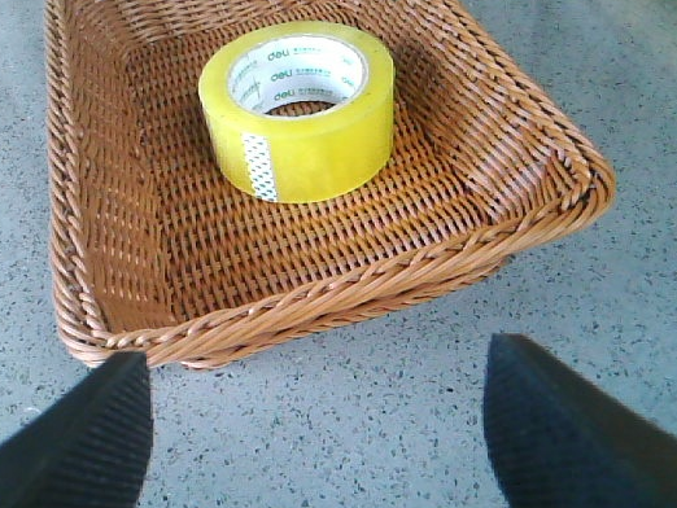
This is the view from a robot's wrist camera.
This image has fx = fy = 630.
Report the depth value at the spot at [337, 318].
~29.3cm

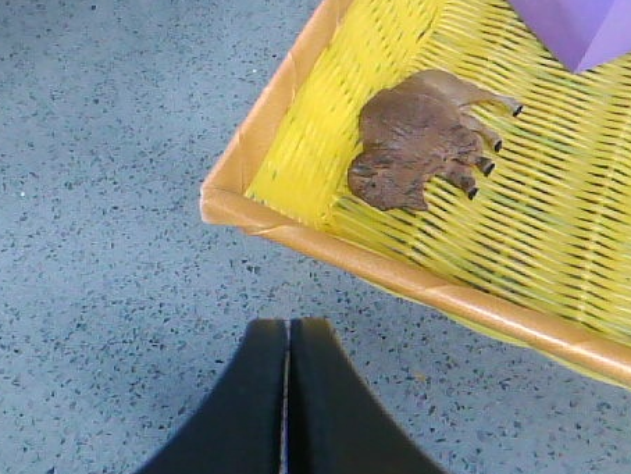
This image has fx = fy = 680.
Report the depth value at the spot at [213, 77].
~35.2cm

